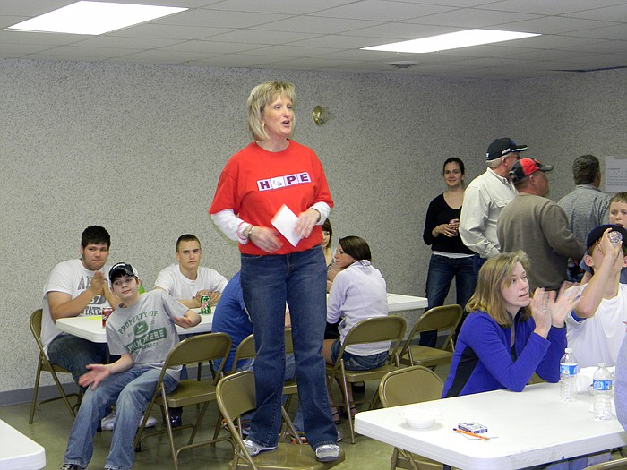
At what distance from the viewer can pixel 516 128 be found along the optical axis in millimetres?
8570

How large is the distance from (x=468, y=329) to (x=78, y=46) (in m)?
3.40

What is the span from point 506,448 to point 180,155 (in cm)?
483

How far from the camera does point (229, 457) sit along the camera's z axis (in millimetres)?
4973

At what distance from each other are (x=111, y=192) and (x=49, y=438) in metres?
1.96

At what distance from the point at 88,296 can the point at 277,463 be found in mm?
2585

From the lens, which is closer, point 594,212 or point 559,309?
point 559,309

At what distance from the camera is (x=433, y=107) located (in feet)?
27.0

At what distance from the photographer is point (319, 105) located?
297 inches

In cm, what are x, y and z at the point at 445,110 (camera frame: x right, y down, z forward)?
(124, -117, 832)

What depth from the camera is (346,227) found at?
7.76 meters

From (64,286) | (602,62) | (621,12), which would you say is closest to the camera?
(621,12)

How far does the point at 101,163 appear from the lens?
656cm

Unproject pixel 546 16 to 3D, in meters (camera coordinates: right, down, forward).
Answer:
(1.26, -1.18, 4.80)

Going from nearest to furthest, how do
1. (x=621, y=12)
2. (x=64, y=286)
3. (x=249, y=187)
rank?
(x=249, y=187), (x=621, y=12), (x=64, y=286)

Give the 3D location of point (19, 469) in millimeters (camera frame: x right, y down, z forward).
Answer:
(-749, 598, 2254)

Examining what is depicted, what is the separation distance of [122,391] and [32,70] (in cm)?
278

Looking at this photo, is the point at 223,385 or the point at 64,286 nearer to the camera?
the point at 223,385

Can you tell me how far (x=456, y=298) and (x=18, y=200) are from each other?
165 inches

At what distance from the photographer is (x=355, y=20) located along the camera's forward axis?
15.6 feet

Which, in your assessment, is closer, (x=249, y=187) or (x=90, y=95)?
(x=249, y=187)

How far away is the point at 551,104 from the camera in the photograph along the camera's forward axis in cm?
818

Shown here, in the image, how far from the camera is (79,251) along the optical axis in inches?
256
